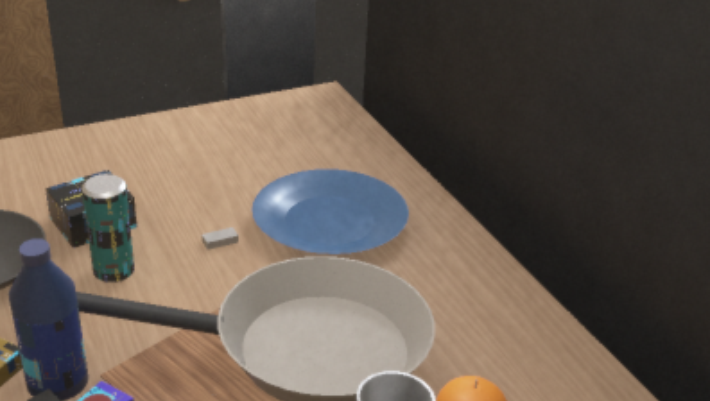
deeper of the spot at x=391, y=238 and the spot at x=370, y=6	The spot at x=370, y=6
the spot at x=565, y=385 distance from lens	3.5ft
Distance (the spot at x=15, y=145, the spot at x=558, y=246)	2.7ft
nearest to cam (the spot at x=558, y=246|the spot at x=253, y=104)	The spot at x=558, y=246
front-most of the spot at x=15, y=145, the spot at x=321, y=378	The spot at x=321, y=378
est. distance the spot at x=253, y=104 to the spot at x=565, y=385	2.5ft
